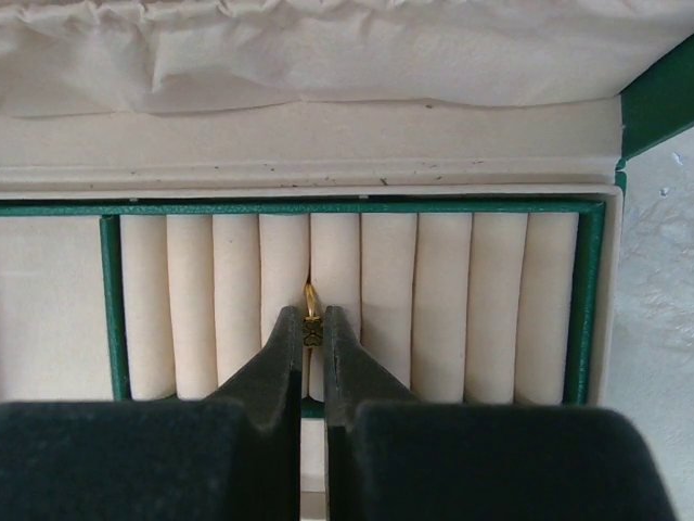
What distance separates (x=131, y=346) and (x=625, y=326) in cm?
19.5

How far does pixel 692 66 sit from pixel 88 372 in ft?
0.648

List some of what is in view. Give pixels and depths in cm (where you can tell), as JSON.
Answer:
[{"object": "green jewelry box", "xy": [240, 206], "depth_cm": 14.0}, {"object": "small gold ring", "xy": [311, 309]}]

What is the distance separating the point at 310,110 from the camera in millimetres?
133

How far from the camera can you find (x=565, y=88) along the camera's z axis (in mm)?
123

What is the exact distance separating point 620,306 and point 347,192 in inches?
5.43

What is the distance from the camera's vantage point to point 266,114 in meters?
0.133

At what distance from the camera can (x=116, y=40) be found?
0.091m

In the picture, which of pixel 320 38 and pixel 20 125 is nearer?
pixel 320 38

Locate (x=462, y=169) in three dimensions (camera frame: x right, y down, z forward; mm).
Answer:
(32, -25, 134)

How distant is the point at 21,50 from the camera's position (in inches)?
3.69

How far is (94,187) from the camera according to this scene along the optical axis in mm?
138

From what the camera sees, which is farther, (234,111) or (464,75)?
(234,111)

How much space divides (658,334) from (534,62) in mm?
149

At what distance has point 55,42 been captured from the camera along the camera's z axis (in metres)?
0.092

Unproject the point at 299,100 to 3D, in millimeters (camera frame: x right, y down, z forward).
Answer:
(-13, -44, 130)

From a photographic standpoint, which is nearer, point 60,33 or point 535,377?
point 60,33

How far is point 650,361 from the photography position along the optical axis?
0.675ft
